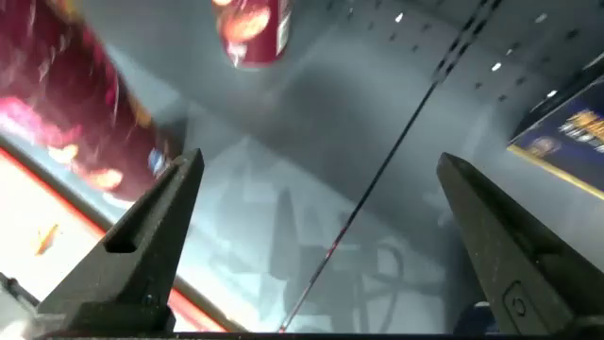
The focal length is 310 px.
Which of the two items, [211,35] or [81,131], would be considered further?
[211,35]

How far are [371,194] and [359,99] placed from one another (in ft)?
0.33

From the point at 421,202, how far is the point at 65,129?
0.26 metres

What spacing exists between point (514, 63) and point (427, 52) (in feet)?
0.25

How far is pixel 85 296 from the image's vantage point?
0.209 ft

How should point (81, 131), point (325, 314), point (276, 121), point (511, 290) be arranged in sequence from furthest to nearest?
point (276, 121), point (325, 314), point (81, 131), point (511, 290)

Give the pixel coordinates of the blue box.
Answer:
(566, 122)

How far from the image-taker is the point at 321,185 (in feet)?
0.88

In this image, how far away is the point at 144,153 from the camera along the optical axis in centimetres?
20.5

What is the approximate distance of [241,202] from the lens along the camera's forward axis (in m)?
0.26

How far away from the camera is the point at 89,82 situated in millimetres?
141

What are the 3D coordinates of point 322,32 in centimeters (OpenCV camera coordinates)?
(2.4, -15.3, 34.3)

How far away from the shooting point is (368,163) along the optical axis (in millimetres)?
281

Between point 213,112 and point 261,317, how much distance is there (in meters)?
0.18

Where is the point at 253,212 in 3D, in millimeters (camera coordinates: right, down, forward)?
(-39, 35, 255)

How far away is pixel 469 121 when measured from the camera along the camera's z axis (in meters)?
0.31

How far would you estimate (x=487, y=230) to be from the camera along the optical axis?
9.0 centimetres

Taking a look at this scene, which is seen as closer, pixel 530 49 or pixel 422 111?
pixel 530 49
